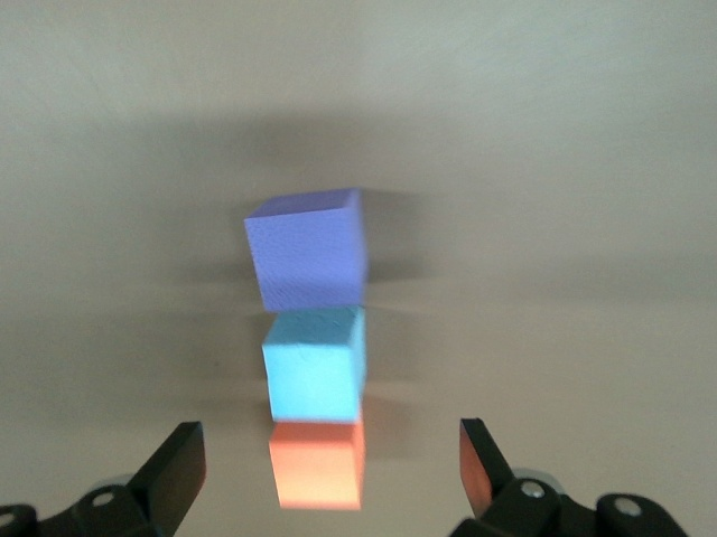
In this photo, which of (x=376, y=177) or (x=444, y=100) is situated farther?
(x=376, y=177)

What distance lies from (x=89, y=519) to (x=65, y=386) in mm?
358

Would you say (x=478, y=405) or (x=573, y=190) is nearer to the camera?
(x=573, y=190)

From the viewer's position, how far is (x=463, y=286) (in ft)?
1.05

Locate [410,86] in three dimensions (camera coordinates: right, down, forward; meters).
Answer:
(0.031, -0.115, 0.270)

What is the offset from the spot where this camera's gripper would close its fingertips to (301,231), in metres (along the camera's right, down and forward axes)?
(-0.023, -0.082, 0.083)

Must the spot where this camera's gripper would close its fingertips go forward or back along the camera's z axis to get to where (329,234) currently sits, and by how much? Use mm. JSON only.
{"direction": "forward", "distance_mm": 82}

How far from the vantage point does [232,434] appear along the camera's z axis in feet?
1.29

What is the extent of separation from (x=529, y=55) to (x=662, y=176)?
118mm

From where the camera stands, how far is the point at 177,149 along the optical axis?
296 mm

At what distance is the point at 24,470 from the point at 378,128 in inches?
18.97

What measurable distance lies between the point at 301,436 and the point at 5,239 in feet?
0.91

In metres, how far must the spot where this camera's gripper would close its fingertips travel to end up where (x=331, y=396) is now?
0.12

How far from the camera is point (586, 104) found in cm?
26.6

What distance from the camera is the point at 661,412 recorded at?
0.35m

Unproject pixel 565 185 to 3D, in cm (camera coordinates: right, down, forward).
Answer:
(13.5, -5.6, 28.5)

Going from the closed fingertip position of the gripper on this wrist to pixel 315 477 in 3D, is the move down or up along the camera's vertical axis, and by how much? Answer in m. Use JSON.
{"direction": "down", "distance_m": 0.094}

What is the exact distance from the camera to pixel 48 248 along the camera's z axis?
1.095 ft

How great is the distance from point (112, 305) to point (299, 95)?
0.744 ft

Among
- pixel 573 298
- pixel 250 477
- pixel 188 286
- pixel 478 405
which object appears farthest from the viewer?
pixel 250 477

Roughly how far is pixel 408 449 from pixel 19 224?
1.193 ft

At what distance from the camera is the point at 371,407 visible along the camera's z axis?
36.8 centimetres

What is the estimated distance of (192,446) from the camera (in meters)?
0.14

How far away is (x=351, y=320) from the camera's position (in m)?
0.29

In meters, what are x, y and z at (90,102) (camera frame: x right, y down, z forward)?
(-0.182, -0.113, 0.288)

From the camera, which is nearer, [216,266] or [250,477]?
[216,266]

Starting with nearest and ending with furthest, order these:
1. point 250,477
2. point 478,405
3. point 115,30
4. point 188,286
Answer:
point 115,30
point 188,286
point 478,405
point 250,477
